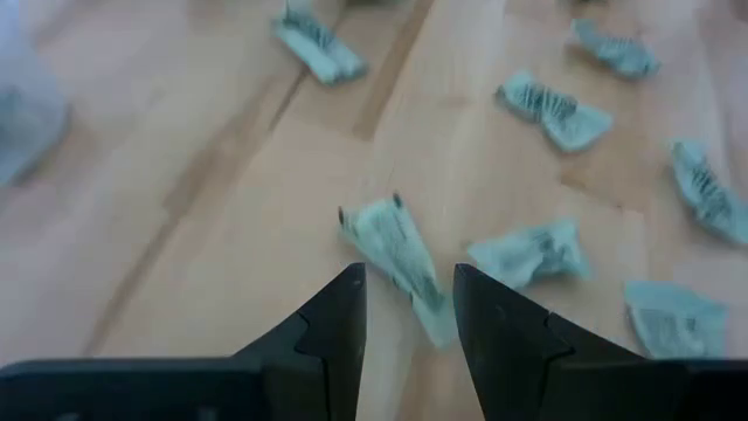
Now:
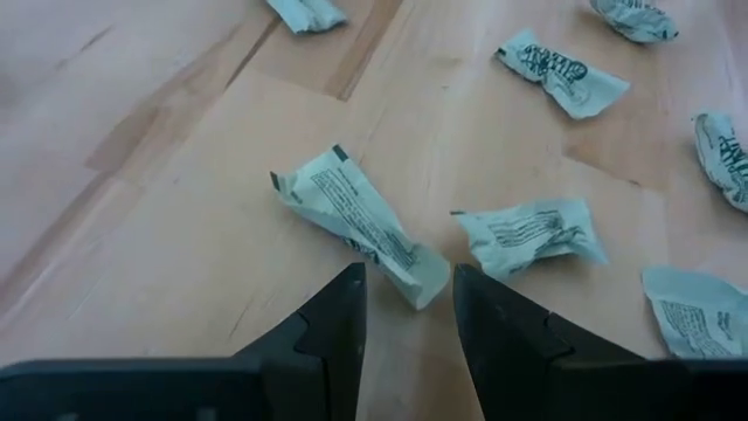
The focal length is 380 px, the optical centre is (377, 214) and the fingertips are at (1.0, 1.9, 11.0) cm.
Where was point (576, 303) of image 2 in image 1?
[567, 313]
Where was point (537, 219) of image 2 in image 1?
[532, 241]
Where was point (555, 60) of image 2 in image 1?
[548, 98]
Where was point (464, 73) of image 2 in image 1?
[469, 112]
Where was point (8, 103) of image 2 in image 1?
[94, 154]
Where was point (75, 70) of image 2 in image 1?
[143, 123]
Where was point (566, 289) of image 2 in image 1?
[558, 301]
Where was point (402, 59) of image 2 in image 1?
[415, 101]
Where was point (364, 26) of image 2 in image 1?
[381, 72]
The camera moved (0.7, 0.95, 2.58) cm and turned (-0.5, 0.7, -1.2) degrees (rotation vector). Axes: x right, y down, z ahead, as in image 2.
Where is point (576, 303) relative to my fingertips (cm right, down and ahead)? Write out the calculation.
Match in image 1: (567, 313)
Lens distortion: small
Without the rotation = (567, 313) rotated by (0.5, -0.7, 1.2) degrees = (559, 313)
Disparity in x = 559 − 576 = -17 px
Pixels from centre = 559 − 377 = 182 px
Depth = (focal length × move right − pixels from centre × move ahead) / disparity = (380 × 0.7 − 182 × 2.58) / (-17) = (266 − 469.56) / (-17) = -203.56 / (-17) = 12.0 cm
Right of the camera = (x − centre x) × depth / focal length = (576 − 377) × 12.0 / 380 = 6.3 cm
Down from the camera = (y − centre y) × depth / focal length = (303 − 214) × 12.0 / 380 = 2.8 cm
Offset = (right, down, depth) − fingertips = (6.3, 2.8, 12.0) − (1.0, 1.9, 11.0) = (5.3, 0.9, 1.0) cm
Between the fingers? no
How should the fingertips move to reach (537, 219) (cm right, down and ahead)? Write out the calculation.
Match in image 1: (532, 241)
Lens distortion: small
Without the rotation = (532, 241) rotated by (0.5, -0.7, 1.2) degrees = (526, 241)
Disparity in y = 241 − 219 = 22 px
Pixels from centre = 241 − 214 = 27 px
Depth = (focal length × move down − pixels from centre × move ahead) / disparity = (380 × 0.95 − 27 × 2.58) / 22 = (361 − 69.66) / 22 = 291.34 / 22 = 13.2 cm
Right of the camera = (x − centre x) × depth / focal length = (537 − 377) × 13.2 / 380 = 5.6 cm
Down from the camera = (y − centre y) × depth / focal length = (219 − 214) × 13.2 / 380 = 0.2 cm
Offset = (right, down, depth) − fingertips = (5.6, 0.2, 13.2) − (1.0, 1.9, 11.0) = (4.6, -1.7, 2.2) cm
Between the fingers? no
